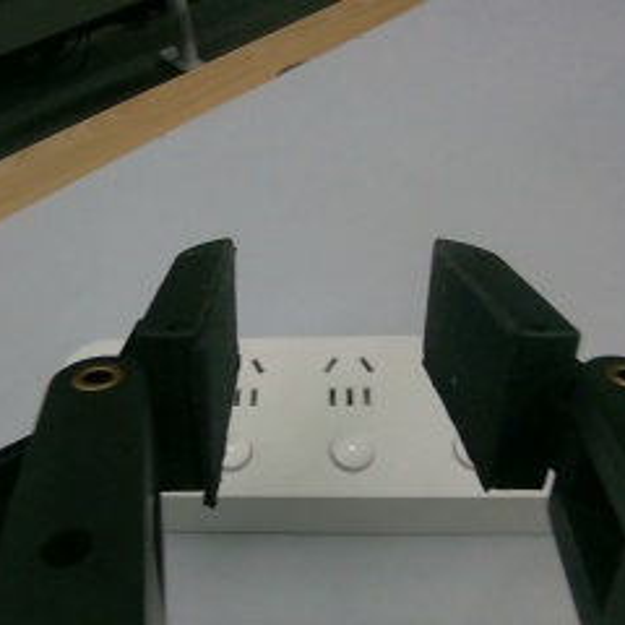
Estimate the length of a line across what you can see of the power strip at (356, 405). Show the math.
Actual size ≈ 7.1 cm
Opposite edges: (356, 339), (356, 529)
Size in pixels = 529 − 339 = 190 px
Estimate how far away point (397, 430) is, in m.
0.200
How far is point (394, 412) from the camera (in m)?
0.205
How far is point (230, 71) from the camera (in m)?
0.483
